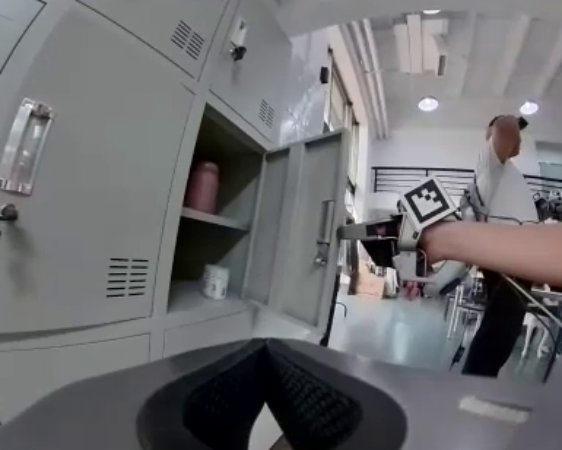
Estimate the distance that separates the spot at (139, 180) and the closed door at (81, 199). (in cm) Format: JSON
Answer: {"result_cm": 9.2}
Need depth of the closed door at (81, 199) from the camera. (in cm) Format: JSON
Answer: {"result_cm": 22.2}
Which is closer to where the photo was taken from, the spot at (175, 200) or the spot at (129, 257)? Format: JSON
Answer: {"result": "spot at (129, 257)"}
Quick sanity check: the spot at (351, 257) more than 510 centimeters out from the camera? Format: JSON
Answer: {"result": false}
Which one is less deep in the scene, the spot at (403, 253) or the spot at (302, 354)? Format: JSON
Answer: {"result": "spot at (302, 354)"}
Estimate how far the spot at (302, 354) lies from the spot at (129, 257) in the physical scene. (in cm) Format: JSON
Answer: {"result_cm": 31.1}
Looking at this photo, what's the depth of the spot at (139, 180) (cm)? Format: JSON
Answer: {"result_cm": 29.6}
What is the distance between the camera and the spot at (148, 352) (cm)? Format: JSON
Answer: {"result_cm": 31.5}
